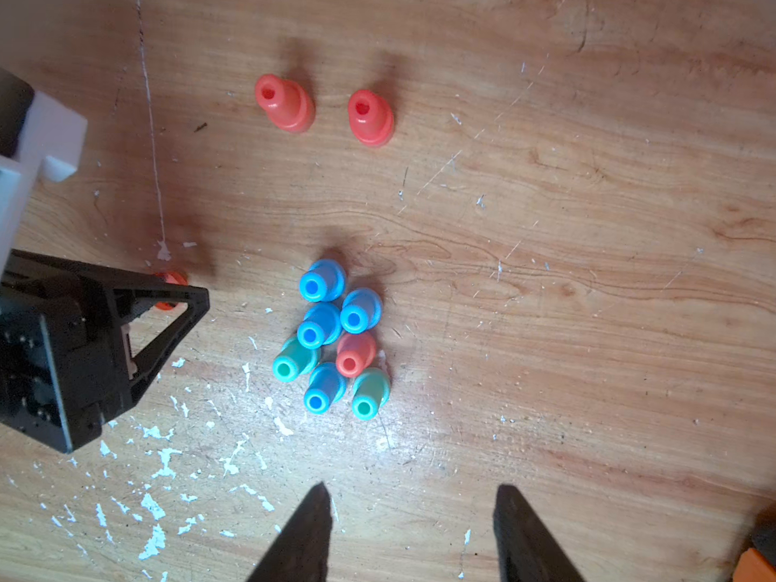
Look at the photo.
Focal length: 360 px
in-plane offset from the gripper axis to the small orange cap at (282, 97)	7 centimetres left, 9 centimetres up.
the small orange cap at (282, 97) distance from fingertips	20 centimetres.
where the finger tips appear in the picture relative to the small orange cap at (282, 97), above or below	Below.
